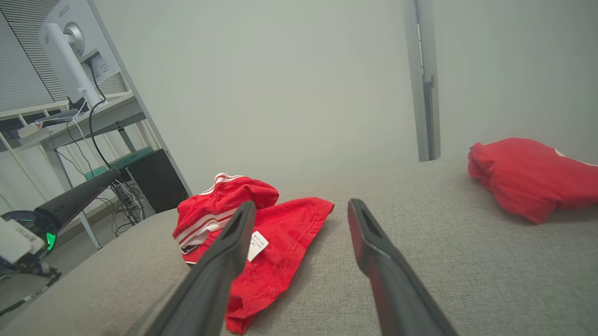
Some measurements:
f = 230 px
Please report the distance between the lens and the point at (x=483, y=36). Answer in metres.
Approx. 0.587 meters.

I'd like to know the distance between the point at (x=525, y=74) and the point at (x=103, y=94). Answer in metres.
Approx. 1.647 meters.

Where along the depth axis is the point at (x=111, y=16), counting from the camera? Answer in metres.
Approx. 0.754 meters.

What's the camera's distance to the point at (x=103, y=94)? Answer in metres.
Approx. 1.085 meters.

